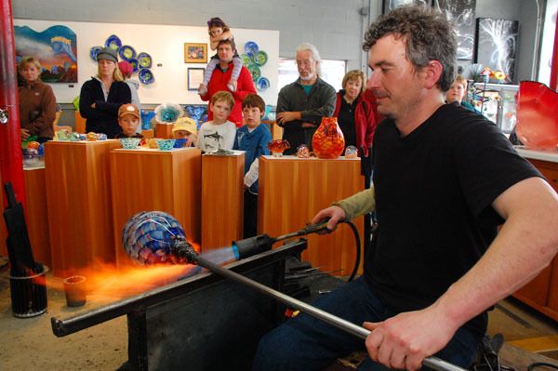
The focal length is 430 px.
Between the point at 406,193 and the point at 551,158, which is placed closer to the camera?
the point at 406,193

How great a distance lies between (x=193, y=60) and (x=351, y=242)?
5696mm

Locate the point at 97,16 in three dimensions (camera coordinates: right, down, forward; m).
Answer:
(-3.25, -3.02, 7.62)

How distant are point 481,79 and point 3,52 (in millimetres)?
8196

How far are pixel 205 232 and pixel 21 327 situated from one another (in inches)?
48.5

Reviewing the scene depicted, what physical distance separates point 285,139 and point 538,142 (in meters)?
1.94

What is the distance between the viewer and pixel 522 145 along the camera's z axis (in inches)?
129

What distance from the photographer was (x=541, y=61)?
866 centimetres

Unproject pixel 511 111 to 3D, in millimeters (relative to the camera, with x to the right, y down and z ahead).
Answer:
(4791, -1536, 8812)

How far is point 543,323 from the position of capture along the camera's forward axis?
270cm

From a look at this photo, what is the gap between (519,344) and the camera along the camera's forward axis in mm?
2375

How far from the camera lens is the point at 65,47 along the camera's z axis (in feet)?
24.5

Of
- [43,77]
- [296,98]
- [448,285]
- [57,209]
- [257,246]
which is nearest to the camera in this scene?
[448,285]

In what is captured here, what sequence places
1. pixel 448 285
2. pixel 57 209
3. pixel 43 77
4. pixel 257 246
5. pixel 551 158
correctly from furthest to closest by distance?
pixel 43 77 > pixel 57 209 > pixel 551 158 > pixel 257 246 > pixel 448 285

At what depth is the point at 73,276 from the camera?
285cm

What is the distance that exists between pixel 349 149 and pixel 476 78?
21.9 feet

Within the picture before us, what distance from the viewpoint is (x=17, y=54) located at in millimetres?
7230

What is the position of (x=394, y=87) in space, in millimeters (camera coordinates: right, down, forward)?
(367, -309, 1353)

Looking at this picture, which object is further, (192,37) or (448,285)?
(192,37)

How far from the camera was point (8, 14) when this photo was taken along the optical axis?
2.62 meters

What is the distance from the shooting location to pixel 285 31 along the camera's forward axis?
8227mm

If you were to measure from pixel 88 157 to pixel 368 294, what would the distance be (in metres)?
2.25

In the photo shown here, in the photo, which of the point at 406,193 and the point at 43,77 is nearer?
the point at 406,193
